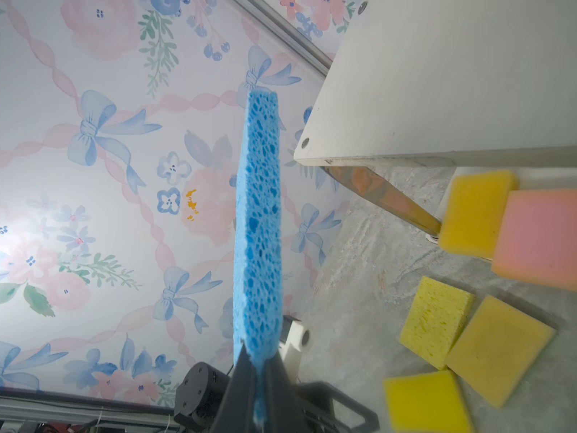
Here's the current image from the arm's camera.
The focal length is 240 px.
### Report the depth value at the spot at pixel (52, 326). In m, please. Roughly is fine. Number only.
0.50

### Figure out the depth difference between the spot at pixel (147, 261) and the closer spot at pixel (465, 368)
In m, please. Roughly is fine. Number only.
0.18

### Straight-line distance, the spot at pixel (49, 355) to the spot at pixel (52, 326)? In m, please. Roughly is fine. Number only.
0.08

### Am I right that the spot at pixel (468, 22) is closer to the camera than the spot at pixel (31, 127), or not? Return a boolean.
True

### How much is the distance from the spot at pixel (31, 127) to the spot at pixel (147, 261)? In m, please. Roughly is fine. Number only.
0.34

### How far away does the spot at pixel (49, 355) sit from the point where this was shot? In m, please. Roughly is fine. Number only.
0.51

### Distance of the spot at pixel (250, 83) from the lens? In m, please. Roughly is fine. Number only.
0.61

